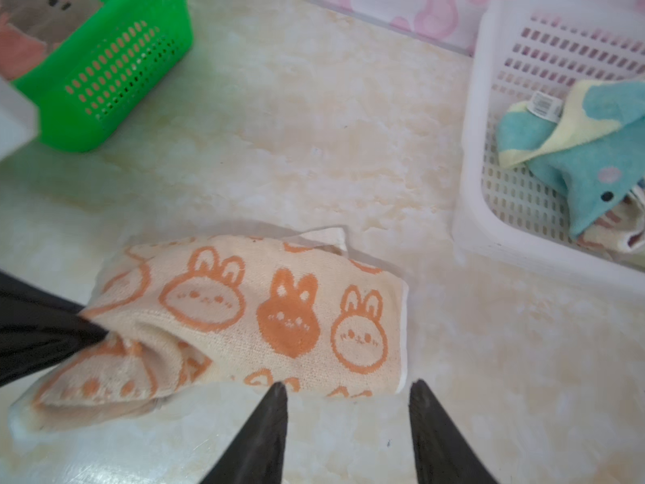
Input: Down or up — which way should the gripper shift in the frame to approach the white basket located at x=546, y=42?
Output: Up.
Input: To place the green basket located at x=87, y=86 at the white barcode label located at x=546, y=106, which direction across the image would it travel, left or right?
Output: Right.
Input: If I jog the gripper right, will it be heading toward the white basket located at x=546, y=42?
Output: Yep.
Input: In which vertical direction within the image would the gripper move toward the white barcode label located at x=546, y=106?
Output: Up.
